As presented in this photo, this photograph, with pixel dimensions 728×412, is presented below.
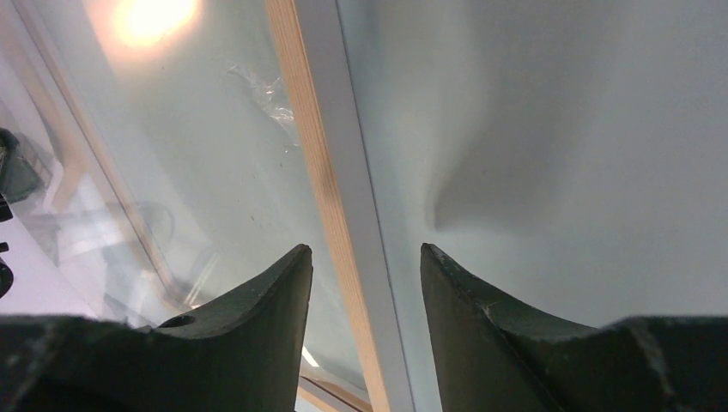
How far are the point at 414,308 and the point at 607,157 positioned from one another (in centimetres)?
11.2

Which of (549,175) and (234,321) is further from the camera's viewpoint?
(549,175)

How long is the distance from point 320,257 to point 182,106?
0.130 meters

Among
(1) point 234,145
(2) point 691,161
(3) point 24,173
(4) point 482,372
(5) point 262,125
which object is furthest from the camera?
(3) point 24,173

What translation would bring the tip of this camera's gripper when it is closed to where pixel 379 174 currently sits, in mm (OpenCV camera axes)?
(6, -31, 8)

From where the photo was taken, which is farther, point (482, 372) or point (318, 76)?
point (318, 76)

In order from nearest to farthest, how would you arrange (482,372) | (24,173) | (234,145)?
(482,372)
(234,145)
(24,173)

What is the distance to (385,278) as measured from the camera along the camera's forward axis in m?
0.181

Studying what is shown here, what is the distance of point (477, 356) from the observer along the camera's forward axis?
73 millimetres

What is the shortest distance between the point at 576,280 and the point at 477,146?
0.057 meters

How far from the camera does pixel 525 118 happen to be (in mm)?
112

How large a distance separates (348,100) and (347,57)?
16 mm

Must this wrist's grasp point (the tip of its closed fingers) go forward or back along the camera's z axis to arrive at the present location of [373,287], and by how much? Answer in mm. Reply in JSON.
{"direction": "forward", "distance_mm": 26}

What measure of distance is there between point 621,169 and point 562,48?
3.7cm

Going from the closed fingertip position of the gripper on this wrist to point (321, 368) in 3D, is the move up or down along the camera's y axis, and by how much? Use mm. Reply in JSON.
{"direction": "down", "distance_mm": 107}

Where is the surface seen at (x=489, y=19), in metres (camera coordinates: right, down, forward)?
(0.035, -0.054, 0.105)

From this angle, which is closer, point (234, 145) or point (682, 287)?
point (682, 287)

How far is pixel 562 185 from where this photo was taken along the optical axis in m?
0.114

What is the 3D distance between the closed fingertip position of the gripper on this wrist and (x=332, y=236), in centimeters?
2.2

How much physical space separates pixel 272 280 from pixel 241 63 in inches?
4.79

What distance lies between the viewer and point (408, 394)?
22.0 centimetres

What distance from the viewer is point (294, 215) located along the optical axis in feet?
0.688

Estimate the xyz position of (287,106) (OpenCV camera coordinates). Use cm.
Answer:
(-3.7, -4.7, 17.1)

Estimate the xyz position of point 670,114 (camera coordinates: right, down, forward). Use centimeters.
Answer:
(7.5, -2.3, 9.1)

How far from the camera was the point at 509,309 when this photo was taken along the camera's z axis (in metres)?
0.081

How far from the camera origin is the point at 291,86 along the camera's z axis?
0.139 metres

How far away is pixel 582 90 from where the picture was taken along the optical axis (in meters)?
0.099
